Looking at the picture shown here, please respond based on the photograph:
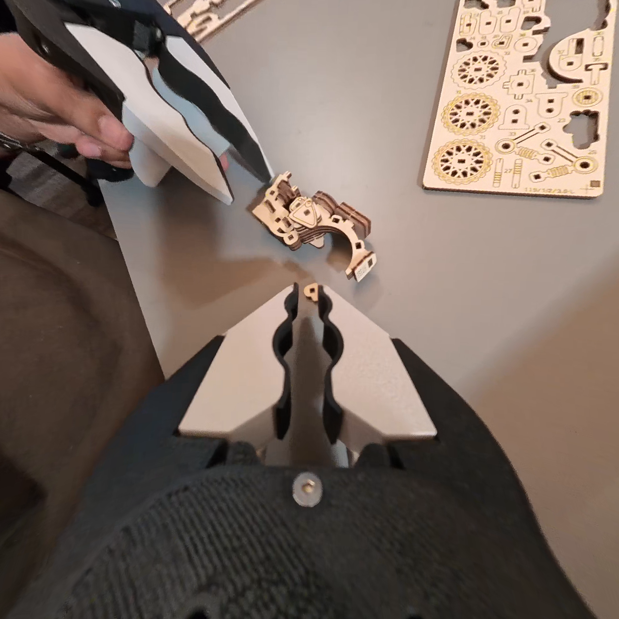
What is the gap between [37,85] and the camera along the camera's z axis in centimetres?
14.7

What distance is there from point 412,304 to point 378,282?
0.024 m

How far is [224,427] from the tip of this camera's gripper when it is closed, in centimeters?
10.1

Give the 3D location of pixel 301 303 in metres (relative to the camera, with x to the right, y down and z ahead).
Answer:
(-0.005, -0.004, 0.169)

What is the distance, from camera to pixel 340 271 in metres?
0.168

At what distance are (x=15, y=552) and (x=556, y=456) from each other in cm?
29.0

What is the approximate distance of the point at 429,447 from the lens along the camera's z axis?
61mm

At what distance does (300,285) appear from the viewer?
0.173 m

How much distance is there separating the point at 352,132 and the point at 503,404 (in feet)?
0.656

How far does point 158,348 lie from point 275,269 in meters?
0.102

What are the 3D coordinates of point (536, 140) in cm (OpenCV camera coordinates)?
(13.5, -10.1, 15.5)

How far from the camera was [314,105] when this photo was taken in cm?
20.7

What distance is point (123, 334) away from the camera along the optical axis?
0.687 feet

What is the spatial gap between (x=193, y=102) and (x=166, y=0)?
0.842ft

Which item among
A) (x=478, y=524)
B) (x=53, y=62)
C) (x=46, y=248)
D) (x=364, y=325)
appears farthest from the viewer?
(x=46, y=248)

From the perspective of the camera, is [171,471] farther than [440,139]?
No

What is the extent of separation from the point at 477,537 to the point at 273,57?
328 mm

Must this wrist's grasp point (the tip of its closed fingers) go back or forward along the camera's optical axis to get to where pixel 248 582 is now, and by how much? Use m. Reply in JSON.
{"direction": "back", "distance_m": 0.113}

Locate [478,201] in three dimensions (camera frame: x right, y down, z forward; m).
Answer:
(0.102, -0.066, 0.157)

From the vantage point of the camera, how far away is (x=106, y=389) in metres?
0.192

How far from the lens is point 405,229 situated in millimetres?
165

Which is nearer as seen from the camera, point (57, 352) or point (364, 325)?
point (364, 325)

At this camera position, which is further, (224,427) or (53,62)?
(53,62)

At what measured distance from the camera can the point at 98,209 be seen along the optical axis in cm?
128.3

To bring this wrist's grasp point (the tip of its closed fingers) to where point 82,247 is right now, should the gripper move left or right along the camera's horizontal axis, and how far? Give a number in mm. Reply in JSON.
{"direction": "left", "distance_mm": 206}

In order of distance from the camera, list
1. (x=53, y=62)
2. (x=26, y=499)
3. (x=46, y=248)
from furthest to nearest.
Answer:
1. (x=46, y=248)
2. (x=26, y=499)
3. (x=53, y=62)

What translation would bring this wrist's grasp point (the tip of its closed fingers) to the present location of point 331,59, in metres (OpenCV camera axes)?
(0.018, -0.192, 0.061)
